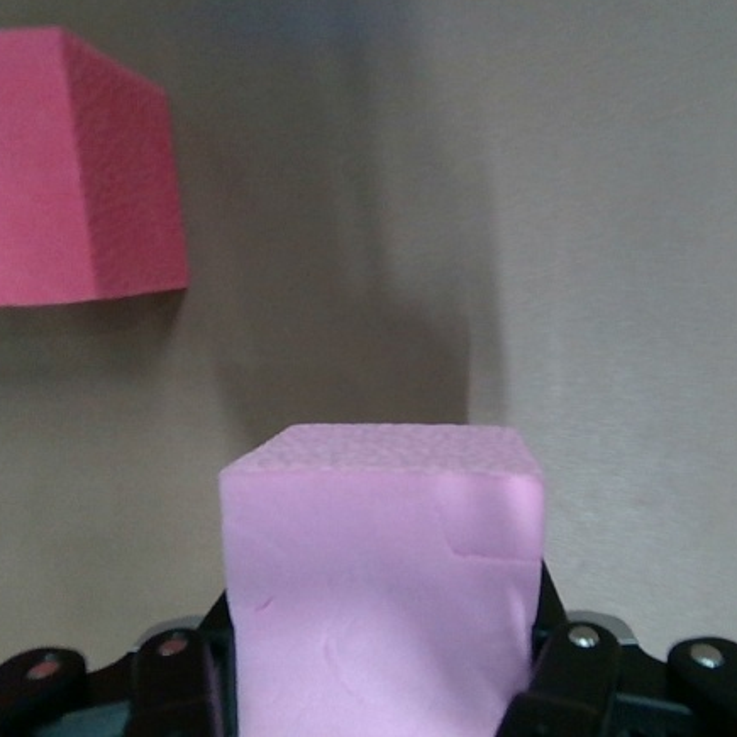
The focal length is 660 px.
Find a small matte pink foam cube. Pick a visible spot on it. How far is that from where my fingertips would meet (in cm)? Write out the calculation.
Where the fingertips would meet: pixel (396, 571), depth ≈ 16.4 cm
Small matte pink foam cube: pixel (385, 543), depth ≈ 12.0 cm
Ahead = object depth - fingertip depth = 12.0 - 16.4 = -4.4 cm
Right of the fingertips ≈ 0.1 cm
Down from the fingertips ≈ -2.1 cm
Straight-line distance = √(ahead² + right² + down²) = √((-4.4)² + 0.1² + (-2.1)²) = 4.9 cm
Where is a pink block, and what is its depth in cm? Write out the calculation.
Location: (38, 193)
Edge pixels: (20, 29), (41, 304)
Span in the image = √((41 - 20)² + (304 - 29)²) = 276 px
Real span ≈ 5.9 cm
Depth = focal length · real span / span in the image = 660 · 5.9 / 276 = 14.1 cm
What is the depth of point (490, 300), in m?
0.207
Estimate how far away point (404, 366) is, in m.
0.209
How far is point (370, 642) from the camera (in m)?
0.121
